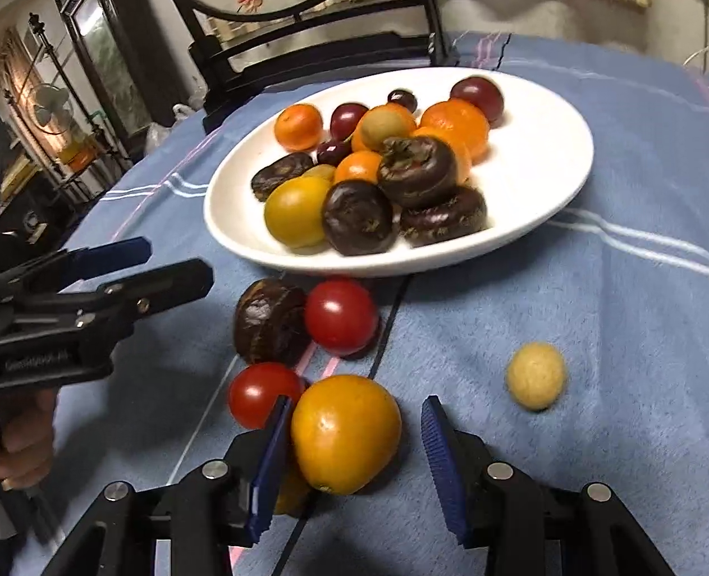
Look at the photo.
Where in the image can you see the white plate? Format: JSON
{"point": [554, 160]}

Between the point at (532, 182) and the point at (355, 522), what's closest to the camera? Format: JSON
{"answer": "point at (355, 522)"}

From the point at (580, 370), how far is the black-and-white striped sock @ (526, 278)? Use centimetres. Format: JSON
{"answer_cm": null}

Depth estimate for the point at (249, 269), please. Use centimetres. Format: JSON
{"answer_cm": 20.6}

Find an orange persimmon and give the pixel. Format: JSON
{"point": [345, 432]}

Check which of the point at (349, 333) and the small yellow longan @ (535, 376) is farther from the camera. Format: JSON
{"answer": "point at (349, 333)"}

